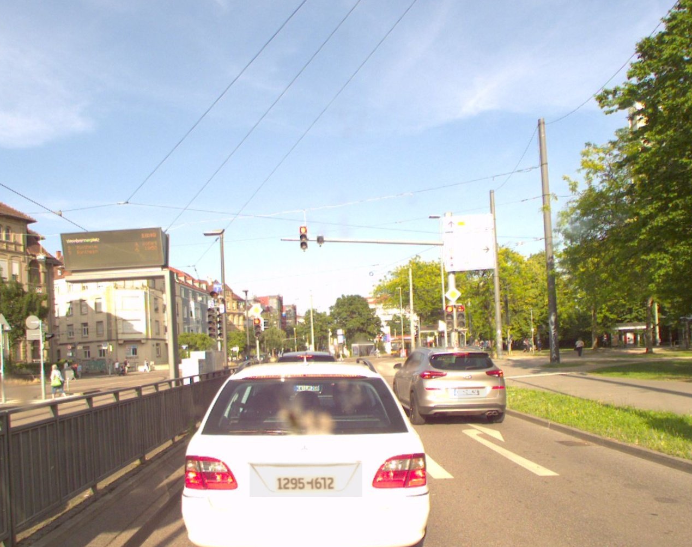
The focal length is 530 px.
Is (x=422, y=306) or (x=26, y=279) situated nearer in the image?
(x=26, y=279)

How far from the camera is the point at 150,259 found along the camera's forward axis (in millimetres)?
8521

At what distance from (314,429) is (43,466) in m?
2.31

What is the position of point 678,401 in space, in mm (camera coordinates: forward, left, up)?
(11646, -7076, -2768)

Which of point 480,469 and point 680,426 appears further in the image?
point 680,426

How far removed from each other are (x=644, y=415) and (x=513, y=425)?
2258 mm

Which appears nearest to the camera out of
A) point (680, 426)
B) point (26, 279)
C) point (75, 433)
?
point (75, 433)

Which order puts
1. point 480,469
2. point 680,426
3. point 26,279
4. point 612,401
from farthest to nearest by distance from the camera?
1. point 26,279
2. point 612,401
3. point 680,426
4. point 480,469

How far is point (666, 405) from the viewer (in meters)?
11.2

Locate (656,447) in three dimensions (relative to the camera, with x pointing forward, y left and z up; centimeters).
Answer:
(740, -426, -240)

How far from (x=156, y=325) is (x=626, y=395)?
73.4 m

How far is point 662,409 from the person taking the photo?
9.94m

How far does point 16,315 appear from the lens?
1540 inches

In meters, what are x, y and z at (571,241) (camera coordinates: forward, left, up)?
(26.29, -10.47, 1.31)

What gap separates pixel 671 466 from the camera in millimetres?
6855

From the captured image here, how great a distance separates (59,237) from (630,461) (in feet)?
29.6

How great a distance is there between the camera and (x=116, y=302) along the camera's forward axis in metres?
71.9

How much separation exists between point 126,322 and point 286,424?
7574cm

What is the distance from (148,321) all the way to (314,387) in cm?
7677

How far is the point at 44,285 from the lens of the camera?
52.0 meters

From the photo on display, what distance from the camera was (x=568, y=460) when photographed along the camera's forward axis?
727 cm

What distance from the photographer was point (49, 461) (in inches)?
154

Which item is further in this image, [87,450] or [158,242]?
[158,242]
